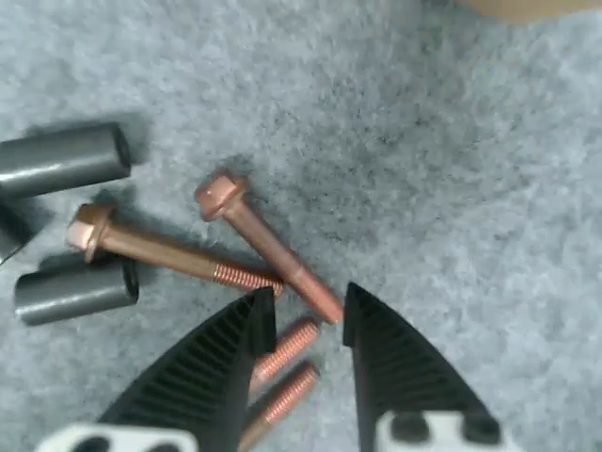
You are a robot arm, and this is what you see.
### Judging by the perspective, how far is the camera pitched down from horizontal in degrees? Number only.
72

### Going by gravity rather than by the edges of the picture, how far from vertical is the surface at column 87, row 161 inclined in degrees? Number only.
89

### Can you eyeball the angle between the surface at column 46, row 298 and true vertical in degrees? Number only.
72

